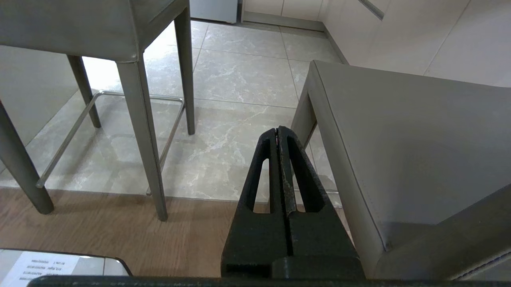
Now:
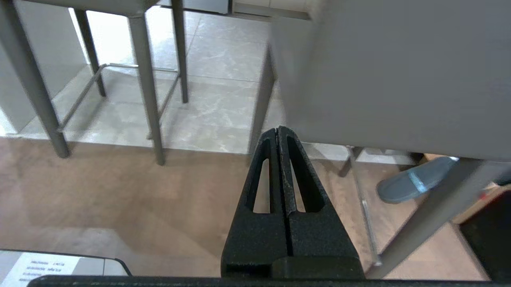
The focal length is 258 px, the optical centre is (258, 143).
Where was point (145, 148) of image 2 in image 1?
[145, 197]
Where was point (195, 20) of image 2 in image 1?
[201, 31]
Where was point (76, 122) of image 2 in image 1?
[64, 162]
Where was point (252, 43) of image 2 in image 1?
[263, 57]
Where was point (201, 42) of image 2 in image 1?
[208, 56]
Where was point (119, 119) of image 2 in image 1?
[115, 158]
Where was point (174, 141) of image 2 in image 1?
[179, 186]
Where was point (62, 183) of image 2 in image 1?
[41, 250]
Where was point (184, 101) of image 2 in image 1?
[190, 132]
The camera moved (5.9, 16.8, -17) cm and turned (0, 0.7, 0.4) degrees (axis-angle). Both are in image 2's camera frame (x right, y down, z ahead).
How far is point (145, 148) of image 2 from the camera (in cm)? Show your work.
In image 1: (145, 197)
Lens distortion: small
Without the rotation = (145, 197) rotated by (0, -0.7, -0.4) degrees = (142, 198)
Parallax in y = 198 - 148 = 50 px
Pixels from centre = 198 - 143 = 55 px
Depth = (focal length · move down - pixels from centre · move ahead) / parallax = (258 · 16.8 - 55 · (-17)) / 50 = (4334.4 - (-935)) / 50 = 5269.4 / 50 = 105.4 cm
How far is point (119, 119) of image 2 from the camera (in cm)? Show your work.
In image 1: (115, 158)
Lens distortion: small
Without the rotation = (115, 158) rotated by (0, -0.7, -0.4) degrees = (111, 159)
Parallax in y = 159 - 119 = 40 px
Pixels from centre = 159 - 143 = 16 px
Depth = (focal length · move down - pixels from centre · move ahead) / parallax = (258 · 16.8 - 16 · (-17)) / 40 = (4334.4 - (-272)) / 40 = 4606.4 / 40 = 115.2 cm
